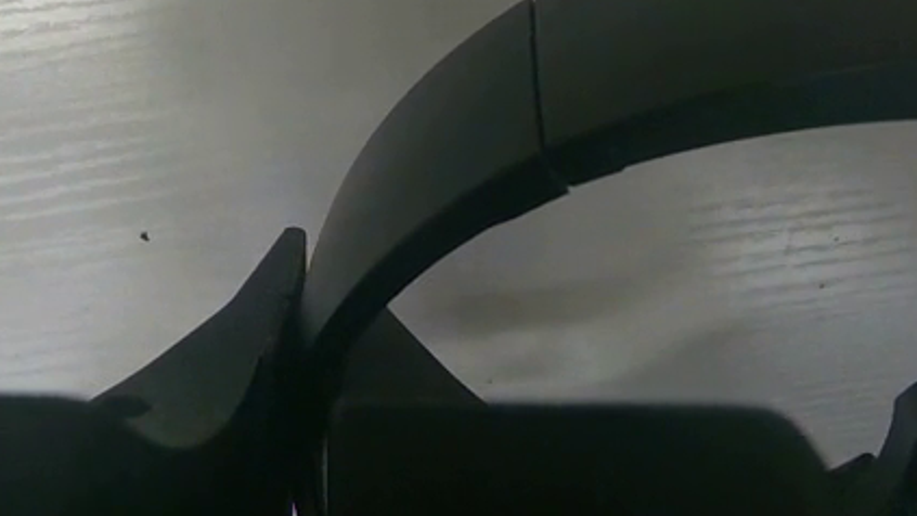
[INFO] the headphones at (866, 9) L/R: right
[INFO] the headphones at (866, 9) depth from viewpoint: 61 millimeters
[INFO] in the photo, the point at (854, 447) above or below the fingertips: below
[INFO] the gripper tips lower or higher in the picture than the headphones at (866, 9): lower
